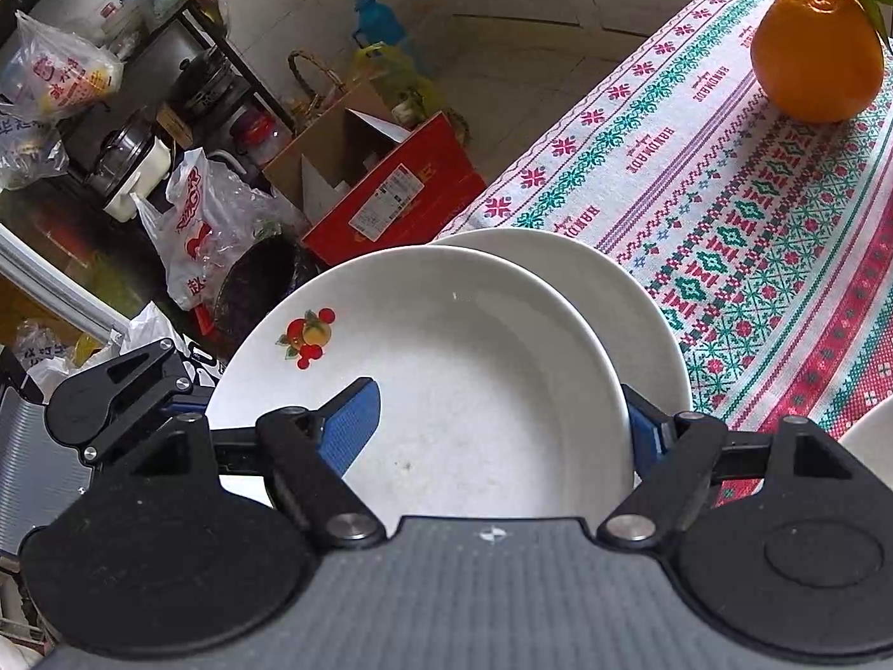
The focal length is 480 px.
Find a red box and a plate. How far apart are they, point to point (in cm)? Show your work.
Red box: at (400, 200), depth ≈ 76.7 cm
Plate: at (640, 344), depth ≈ 15.1 cm
Offset across the image ≈ 25.2 cm
Depth offset = 76.7 - 15.1 = 61.6 cm
Distance = √(offset across the image² + depth offset²) = √(25.2² + 61.6²) = 66.6 cm
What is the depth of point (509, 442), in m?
0.15
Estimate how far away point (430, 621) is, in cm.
4.0
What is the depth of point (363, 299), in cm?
18.2
